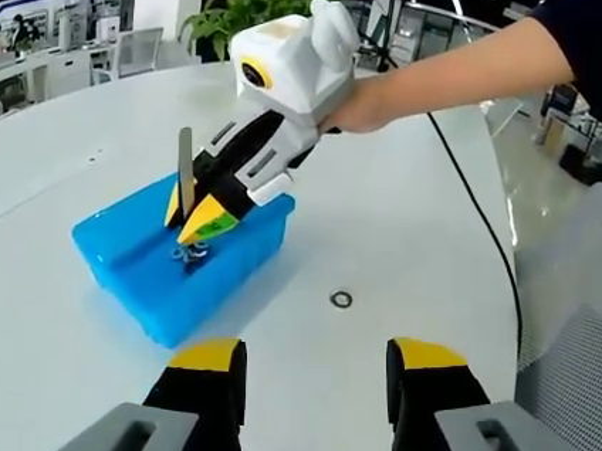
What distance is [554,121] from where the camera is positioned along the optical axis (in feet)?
11.50

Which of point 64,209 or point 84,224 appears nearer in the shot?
point 84,224

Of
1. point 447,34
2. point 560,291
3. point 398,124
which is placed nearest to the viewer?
point 560,291

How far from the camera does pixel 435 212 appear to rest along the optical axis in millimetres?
385

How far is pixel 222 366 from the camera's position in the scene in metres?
0.09

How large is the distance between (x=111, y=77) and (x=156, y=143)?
7.013 feet

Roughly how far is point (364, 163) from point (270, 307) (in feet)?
1.05

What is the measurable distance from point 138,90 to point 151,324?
0.82 metres

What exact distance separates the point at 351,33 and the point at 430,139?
58.3cm

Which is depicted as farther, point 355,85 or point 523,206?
point 523,206

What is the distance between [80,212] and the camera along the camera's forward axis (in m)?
0.28

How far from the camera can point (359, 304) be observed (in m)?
0.25

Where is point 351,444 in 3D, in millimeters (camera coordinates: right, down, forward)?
(30, 140, 151)

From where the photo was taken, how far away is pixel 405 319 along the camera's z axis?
0.24 metres

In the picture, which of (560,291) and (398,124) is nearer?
(560,291)

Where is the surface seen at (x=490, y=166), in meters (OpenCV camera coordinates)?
(0.433, -0.130, 0.578)

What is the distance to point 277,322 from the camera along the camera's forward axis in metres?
0.22

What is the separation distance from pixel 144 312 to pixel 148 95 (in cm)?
72.4

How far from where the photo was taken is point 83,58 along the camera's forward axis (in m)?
1.65

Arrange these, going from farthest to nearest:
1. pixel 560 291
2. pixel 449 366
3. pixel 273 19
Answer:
pixel 273 19 → pixel 560 291 → pixel 449 366

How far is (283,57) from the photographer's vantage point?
15.5 cm

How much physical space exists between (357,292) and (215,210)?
140mm

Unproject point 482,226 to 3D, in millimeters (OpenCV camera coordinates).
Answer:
(257, 4, 372)
